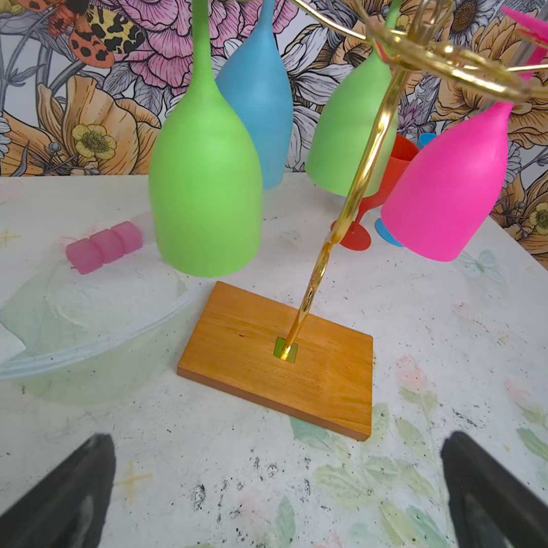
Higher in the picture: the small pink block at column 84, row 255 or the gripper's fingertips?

the small pink block at column 84, row 255

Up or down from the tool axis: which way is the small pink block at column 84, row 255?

down

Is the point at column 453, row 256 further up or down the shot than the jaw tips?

up

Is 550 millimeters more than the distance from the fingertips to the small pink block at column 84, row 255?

yes

